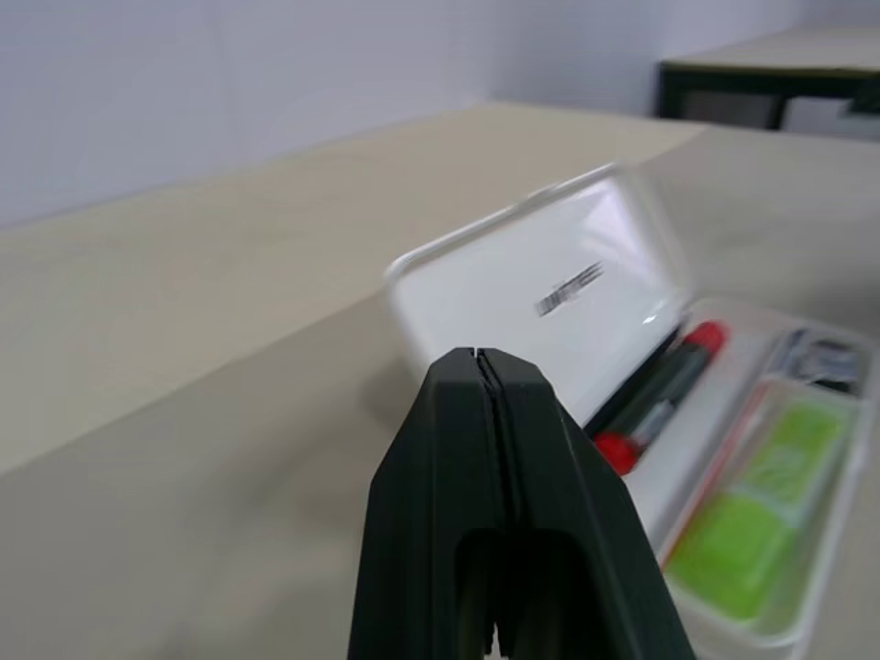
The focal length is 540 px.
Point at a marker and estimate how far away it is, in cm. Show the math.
Location: (642, 418)
Edges: (647, 381), (678, 405)
Apparent size = √((678 - 647)² + (405 - 381)²) = 39 px
Physical size ≈ 1.7 cm
Depth = focal length × physical size / apparent size = 540 × 1.7 / 39 = 23.5 cm
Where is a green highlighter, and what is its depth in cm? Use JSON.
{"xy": [732, 553], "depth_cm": 17.1}
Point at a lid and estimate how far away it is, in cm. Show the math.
Location: (569, 281)
Edges: (501, 212), (595, 411)
Apparent size = √((595 - 501)² + (411 - 212)²) = 220 px
Physical size ≈ 9.2 cm
Depth = focal length × physical size / apparent size = 540 × 9.2 / 220 = 22.6 cm
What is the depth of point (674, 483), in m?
0.205
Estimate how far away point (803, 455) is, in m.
0.212
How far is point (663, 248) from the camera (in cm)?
30.2
